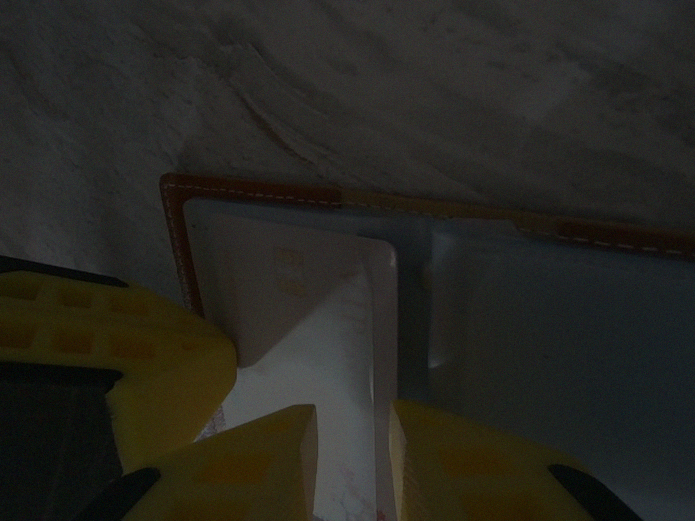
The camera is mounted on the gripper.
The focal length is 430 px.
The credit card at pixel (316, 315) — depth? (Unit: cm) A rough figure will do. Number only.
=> 10
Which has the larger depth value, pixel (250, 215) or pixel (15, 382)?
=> pixel (250, 215)
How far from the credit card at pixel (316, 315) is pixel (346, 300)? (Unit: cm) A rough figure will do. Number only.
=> 1
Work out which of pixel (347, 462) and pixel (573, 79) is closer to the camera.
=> pixel (573, 79)
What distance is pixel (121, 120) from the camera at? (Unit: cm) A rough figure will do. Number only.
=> 12
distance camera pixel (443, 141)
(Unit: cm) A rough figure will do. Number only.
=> 8
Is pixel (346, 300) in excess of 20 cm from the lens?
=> No
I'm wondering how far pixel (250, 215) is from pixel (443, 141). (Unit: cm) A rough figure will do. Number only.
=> 5
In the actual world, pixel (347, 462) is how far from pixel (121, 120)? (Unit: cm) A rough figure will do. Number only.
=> 12
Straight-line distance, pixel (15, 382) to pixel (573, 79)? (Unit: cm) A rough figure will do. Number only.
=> 11
